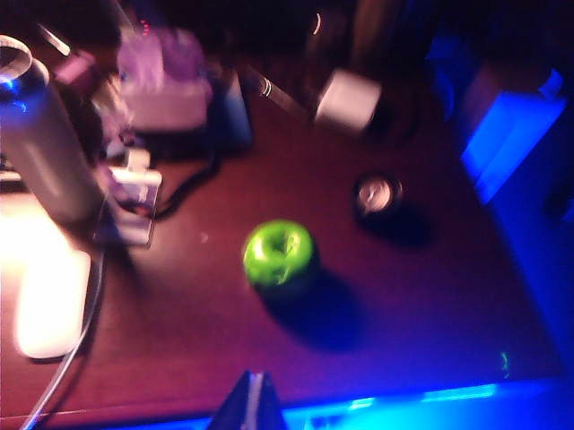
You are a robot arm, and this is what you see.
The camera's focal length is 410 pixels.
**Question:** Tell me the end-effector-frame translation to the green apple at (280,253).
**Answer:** Left 0.3 in, down 5.9 in, forward 10.7 in.

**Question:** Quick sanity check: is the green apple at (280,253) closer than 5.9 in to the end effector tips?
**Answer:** No.

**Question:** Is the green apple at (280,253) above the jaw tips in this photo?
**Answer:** Yes.

